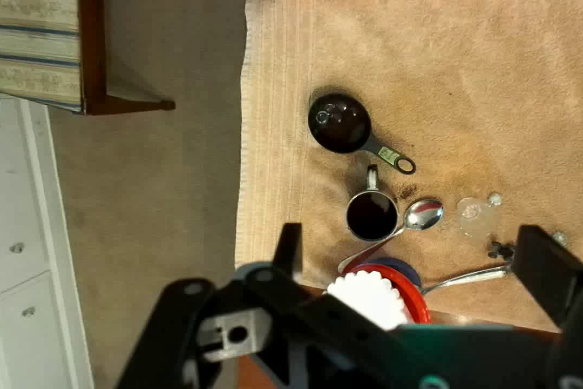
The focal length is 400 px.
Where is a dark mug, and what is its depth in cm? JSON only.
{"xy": [371, 209], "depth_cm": 55.1}
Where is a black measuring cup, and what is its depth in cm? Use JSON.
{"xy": [340, 125], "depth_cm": 58.5}
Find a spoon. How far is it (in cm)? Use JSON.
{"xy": [426, 209], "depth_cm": 58.6}
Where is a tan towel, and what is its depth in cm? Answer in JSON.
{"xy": [515, 91], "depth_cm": 54.7}
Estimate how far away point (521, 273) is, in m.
0.154
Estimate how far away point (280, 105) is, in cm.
60.0
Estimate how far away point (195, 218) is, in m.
1.548
